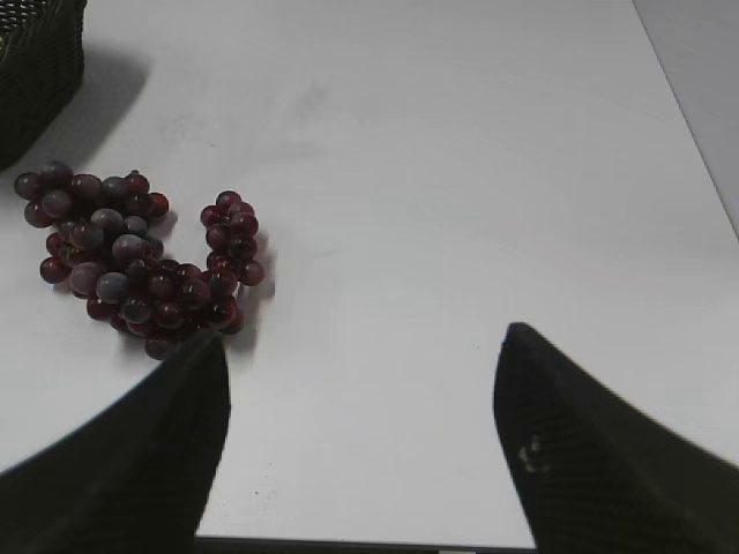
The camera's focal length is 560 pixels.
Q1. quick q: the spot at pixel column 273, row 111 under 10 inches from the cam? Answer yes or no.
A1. no

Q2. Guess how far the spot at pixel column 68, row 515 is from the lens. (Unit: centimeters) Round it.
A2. Depth: 6 centimeters.

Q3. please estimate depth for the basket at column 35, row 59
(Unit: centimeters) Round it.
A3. The camera is 41 centimeters from the basket at column 35, row 59.

